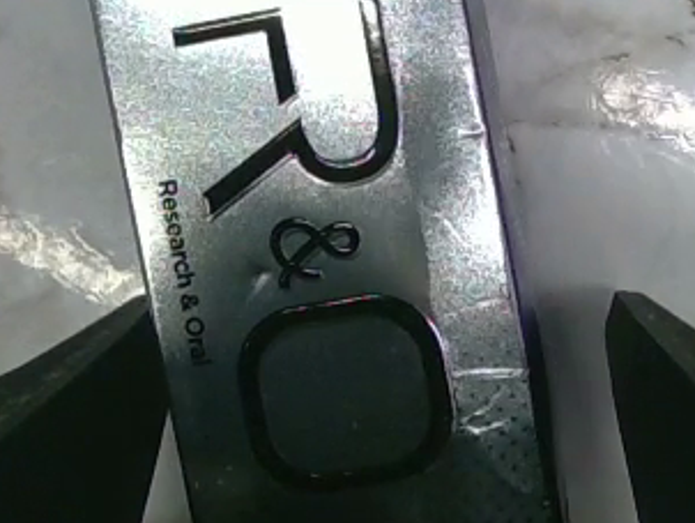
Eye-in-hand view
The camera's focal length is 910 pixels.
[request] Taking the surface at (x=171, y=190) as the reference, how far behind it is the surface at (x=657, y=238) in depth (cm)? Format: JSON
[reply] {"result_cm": 3.4}
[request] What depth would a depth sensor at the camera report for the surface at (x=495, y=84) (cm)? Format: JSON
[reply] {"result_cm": 14.8}
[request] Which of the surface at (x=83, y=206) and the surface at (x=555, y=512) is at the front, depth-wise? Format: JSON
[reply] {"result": "surface at (x=555, y=512)"}
